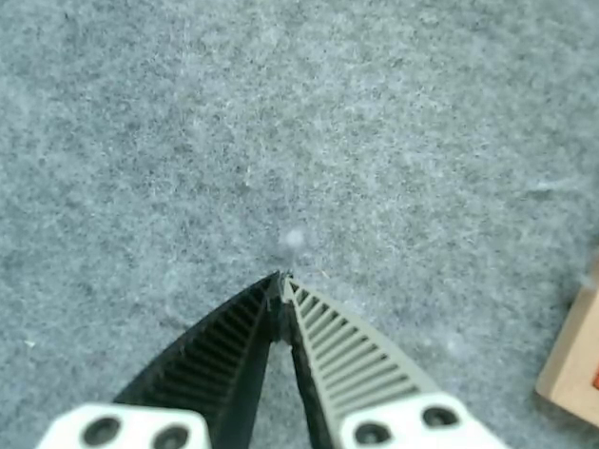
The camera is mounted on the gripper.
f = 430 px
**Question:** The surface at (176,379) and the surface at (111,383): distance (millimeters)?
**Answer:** 57

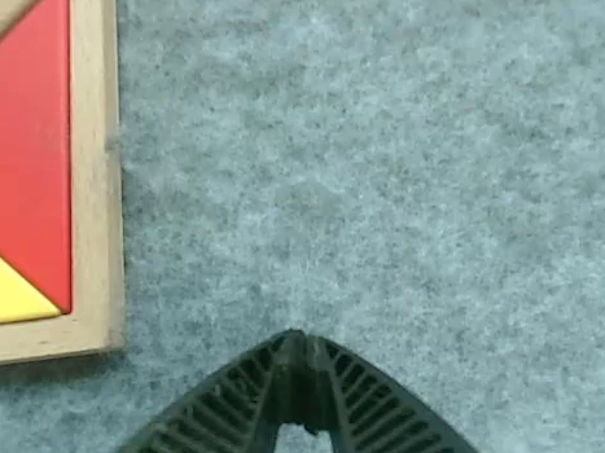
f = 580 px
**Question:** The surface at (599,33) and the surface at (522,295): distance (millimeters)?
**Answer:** 76

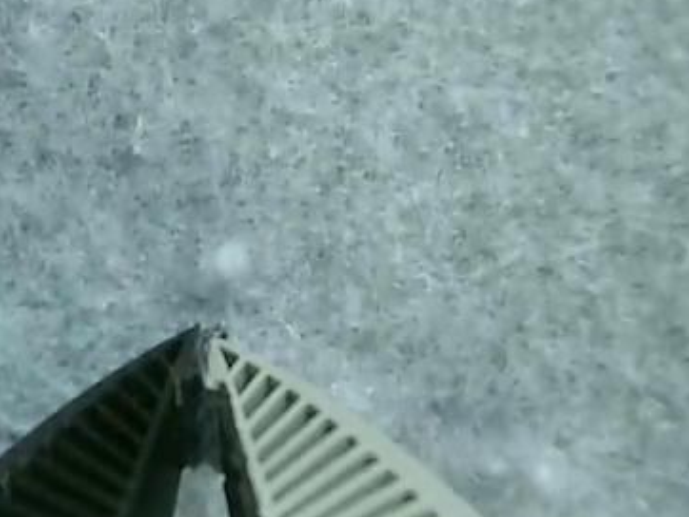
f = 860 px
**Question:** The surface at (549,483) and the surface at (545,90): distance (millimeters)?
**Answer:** 61

